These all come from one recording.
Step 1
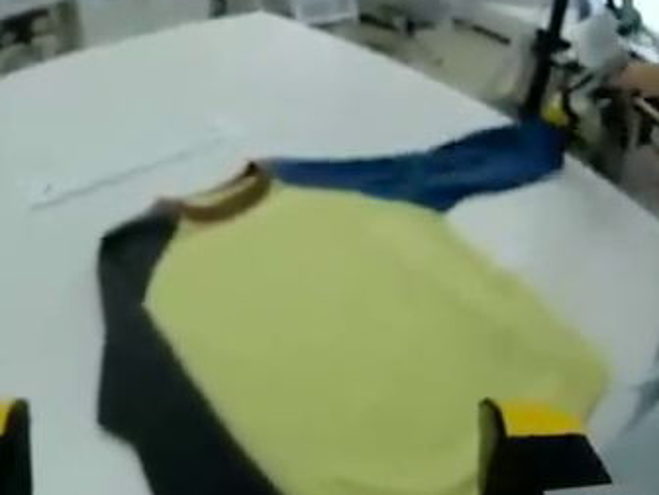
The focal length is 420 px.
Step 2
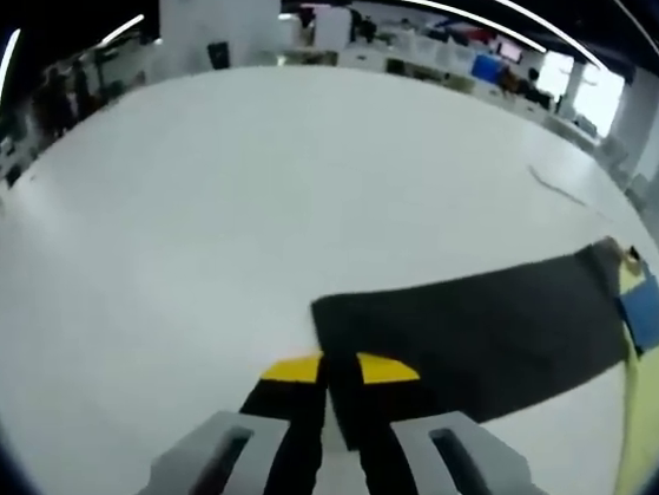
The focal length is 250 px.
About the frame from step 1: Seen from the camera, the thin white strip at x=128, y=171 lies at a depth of 45.4 cm.
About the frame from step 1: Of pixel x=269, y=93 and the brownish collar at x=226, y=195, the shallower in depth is the brownish collar at x=226, y=195.
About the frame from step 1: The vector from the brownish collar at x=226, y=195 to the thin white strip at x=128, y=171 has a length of 14.0 cm.
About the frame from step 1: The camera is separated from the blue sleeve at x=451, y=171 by 51.5 cm.
